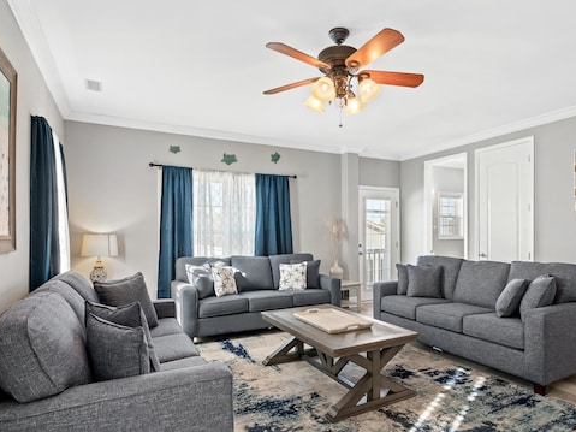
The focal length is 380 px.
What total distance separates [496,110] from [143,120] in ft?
14.1

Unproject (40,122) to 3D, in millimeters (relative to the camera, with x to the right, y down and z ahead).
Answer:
(-1797, -680, 2940)

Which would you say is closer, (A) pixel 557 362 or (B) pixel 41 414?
(B) pixel 41 414

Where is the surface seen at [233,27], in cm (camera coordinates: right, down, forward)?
(-36, -128, 265)

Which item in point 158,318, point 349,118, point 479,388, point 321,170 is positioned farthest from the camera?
point 321,170

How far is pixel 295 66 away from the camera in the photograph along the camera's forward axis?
10.5 feet

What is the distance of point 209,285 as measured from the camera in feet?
14.6

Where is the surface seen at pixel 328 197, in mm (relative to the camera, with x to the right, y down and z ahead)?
(697, -295, 6270)

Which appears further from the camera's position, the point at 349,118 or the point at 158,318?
the point at 349,118

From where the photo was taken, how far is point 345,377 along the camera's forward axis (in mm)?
3062

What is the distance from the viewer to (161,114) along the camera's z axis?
471 centimetres

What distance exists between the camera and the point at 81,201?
4713mm

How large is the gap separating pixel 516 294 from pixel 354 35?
2.47 metres

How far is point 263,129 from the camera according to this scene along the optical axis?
5246 mm

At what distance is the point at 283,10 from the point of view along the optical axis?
2.44m

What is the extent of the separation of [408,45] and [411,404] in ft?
8.56

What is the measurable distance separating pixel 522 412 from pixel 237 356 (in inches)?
96.6

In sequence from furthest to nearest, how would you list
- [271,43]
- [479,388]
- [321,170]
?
[321,170] → [479,388] → [271,43]

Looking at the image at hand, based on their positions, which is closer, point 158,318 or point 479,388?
point 479,388

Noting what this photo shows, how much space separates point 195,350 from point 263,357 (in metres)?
1.25

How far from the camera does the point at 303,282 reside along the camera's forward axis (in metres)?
4.98

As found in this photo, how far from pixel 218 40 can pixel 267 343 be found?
296 cm

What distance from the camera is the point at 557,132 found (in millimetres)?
4266
